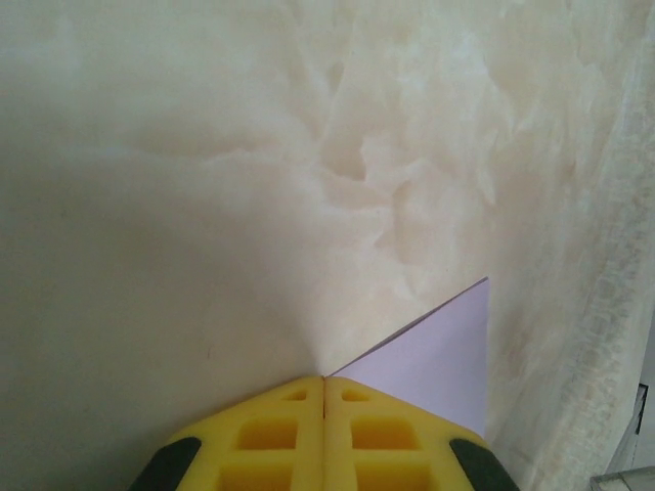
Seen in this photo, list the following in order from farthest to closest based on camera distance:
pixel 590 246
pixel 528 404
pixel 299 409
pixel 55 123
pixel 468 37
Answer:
pixel 590 246, pixel 528 404, pixel 468 37, pixel 299 409, pixel 55 123

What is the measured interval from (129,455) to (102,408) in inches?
0.42

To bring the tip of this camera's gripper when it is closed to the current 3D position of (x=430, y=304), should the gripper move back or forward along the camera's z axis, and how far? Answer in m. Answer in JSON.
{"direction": "forward", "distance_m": 0.029}

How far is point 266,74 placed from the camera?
0.233ft

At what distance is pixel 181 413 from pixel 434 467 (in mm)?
44

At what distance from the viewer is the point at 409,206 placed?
0.351ft

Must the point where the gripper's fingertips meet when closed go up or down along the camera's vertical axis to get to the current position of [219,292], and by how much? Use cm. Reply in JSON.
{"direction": "up", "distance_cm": 2.6}

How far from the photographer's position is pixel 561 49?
6.20 inches

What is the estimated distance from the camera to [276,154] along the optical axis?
0.076m

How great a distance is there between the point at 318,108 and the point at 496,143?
0.264ft

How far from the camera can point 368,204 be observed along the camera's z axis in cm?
9.6

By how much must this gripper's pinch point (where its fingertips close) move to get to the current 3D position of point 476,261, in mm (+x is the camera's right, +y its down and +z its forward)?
(53, -30, 46)

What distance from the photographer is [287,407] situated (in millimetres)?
75

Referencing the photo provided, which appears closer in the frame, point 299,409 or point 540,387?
point 299,409

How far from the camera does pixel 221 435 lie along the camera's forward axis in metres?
0.066

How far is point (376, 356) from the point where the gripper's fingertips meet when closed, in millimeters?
21

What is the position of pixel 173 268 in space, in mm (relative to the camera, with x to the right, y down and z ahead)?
(-24, 3, 66)

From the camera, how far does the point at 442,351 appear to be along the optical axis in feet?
0.441

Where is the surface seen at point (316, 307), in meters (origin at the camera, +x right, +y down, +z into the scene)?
(-0.001, 0.013, 0.090)

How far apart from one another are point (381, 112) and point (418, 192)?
26 mm

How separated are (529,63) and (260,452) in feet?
0.494

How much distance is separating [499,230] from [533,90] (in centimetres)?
5.3

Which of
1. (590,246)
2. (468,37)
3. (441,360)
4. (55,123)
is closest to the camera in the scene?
(55,123)

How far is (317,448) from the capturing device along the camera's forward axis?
0.062 m

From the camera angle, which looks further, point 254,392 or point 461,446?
point 254,392

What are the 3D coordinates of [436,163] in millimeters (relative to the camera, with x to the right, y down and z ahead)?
(32, -24, 112)
